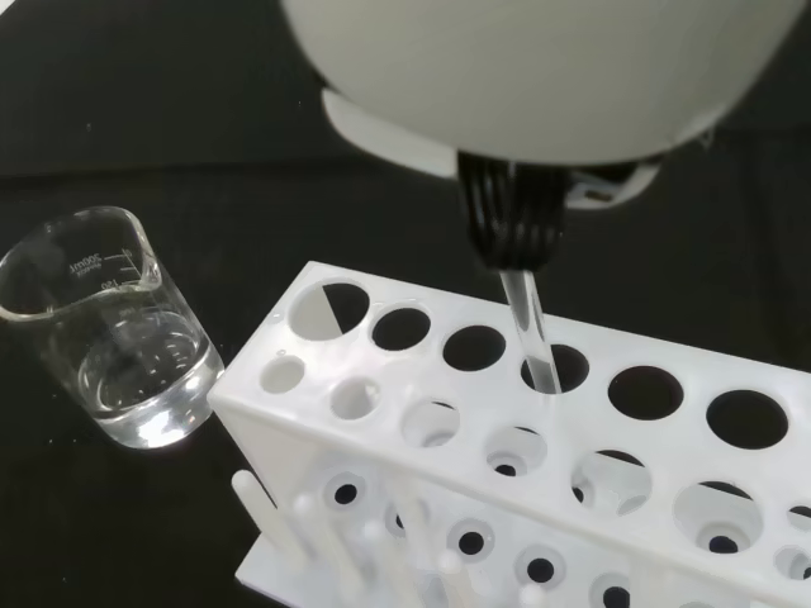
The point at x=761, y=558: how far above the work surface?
9.0 centimetres
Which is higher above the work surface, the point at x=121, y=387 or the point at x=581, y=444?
the point at x=581, y=444
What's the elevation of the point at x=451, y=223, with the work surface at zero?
0.0 centimetres
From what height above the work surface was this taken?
28.9 centimetres
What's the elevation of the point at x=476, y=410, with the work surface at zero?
9.0 centimetres
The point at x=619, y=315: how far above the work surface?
0.0 centimetres
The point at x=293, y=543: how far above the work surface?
2.3 centimetres
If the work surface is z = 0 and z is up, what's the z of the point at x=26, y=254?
9.1 centimetres
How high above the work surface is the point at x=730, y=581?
8.9 centimetres
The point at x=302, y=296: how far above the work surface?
8.7 centimetres
